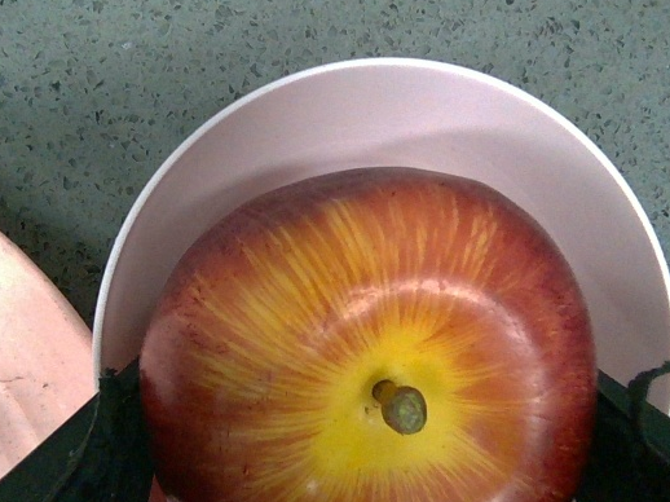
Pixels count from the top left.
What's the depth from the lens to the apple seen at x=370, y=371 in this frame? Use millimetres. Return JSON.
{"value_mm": 71}
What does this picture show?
A shiny red and yellow apple is in or just above a pale pinkish-white bowl on a speckled grey surface, with dark gripper parts at the lower edges.
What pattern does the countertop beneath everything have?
Small dark and light speckles
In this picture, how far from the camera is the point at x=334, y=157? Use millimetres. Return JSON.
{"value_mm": 122}
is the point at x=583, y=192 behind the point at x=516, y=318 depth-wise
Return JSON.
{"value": true}
